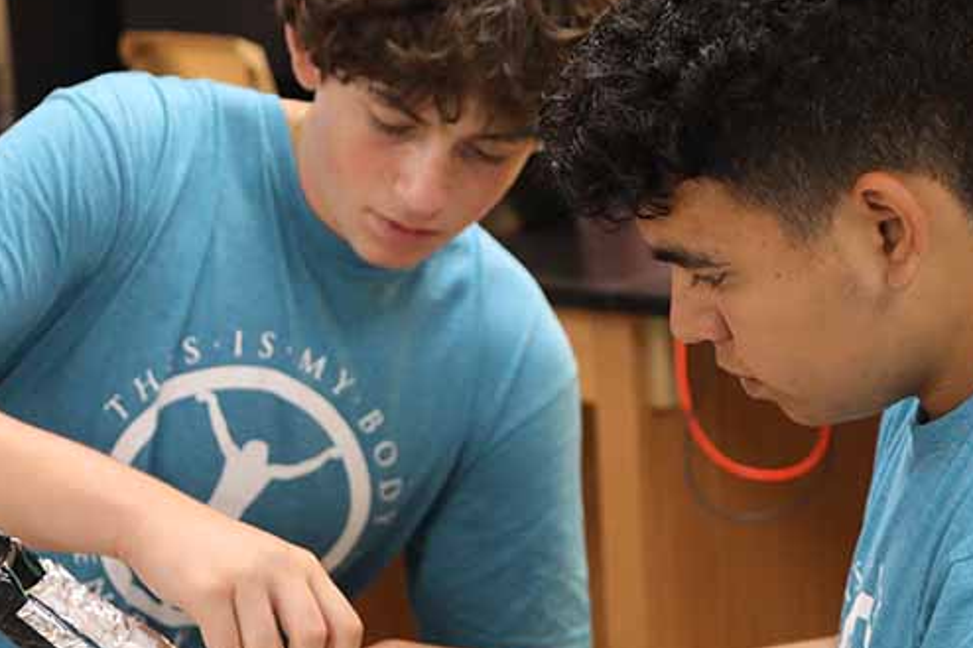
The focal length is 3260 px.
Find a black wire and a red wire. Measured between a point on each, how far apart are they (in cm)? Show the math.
Black wire: at (747, 513), depth ≈ 283.9 cm
Red wire: at (729, 461), depth ≈ 280.6 cm
Gap across the image ≈ 4.8 cm
Depth gap = 283.9 - 280.6 = 3.3 cm
Straight-line distance = sqrt(gap across the image^2 + depth gap^2) = sqrt(4.8^2 + 3.3^2) = 5.8 cm
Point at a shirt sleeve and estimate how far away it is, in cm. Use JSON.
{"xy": [511, 499], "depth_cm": 214.5}
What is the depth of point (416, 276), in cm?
212.4
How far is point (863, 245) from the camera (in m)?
1.551
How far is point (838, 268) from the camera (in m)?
1.554
